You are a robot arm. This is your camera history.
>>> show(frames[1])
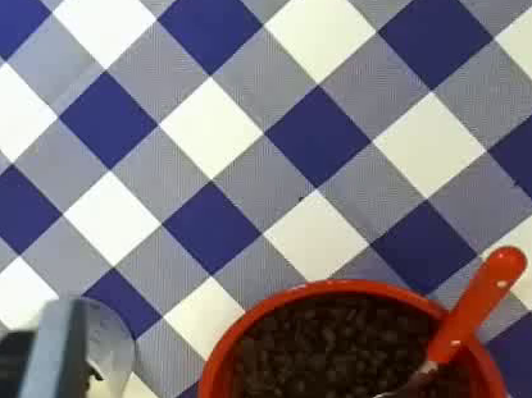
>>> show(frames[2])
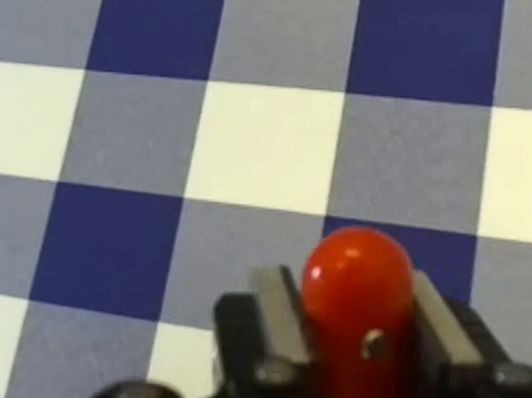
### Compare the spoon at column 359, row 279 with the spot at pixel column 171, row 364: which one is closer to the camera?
The spoon at column 359, row 279

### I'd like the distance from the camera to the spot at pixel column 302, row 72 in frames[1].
About 52.1 centimetres

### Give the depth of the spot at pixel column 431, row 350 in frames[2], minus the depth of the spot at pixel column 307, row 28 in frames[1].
-36.7 centimetres

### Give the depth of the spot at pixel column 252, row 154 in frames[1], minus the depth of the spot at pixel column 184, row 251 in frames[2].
24.7 centimetres

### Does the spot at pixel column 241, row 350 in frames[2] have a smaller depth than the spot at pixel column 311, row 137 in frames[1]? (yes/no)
Yes

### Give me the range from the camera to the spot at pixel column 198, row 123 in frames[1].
About 53.3 centimetres

